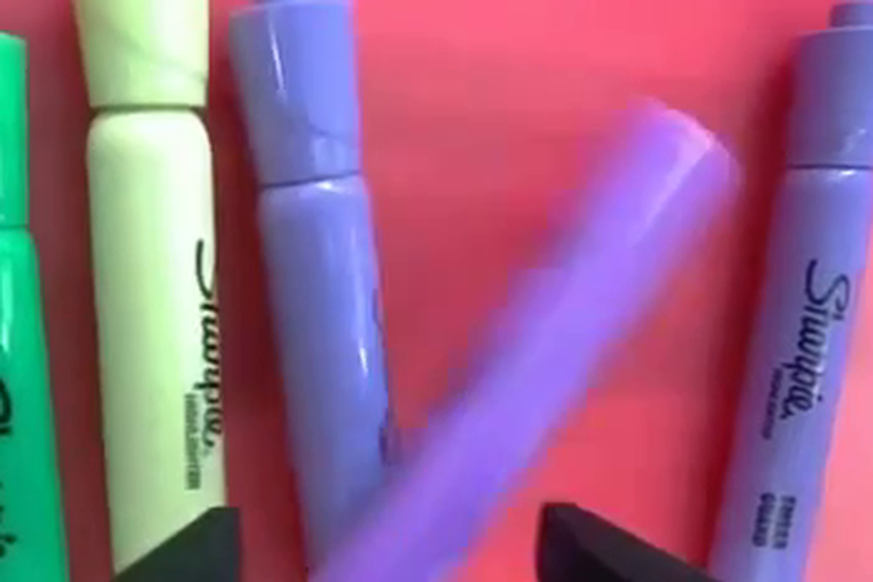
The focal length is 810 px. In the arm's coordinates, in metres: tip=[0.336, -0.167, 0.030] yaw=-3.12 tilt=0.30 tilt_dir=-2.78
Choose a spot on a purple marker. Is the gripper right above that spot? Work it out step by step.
Purple marker: at (508, 424)
Where the gripper would land: (388, 529)
Gap right in the picture ≈ 0.018 m
Gap up in the picture ≈ 0.014 m
Picture right, in the arm's axes = (cos(yaw), sin(yaw)) = (cos(-3.12), sin(-3.12)) = (-1.000, -0.022)
Picture up, in the arm's axes = (-sin(yaw), cos(yaw)) = (0.022, -1.000)
Move = gap right * picture right + gap up * picture up = 0.018 * (-1.000, -0.022) + 0.014 * (0.022, -1.000) = (-0.018, -0.014) m
Target = tip + move = (0.336, -0.167) + (-0.018, -0.014) = (0.318, -0.181) m
Length of the move = sqrt((-0.018)^2 + (-0.014)^2) = 0.023 m
Lined up (within 0.02 m)? 0.023 >= 0.02, so no
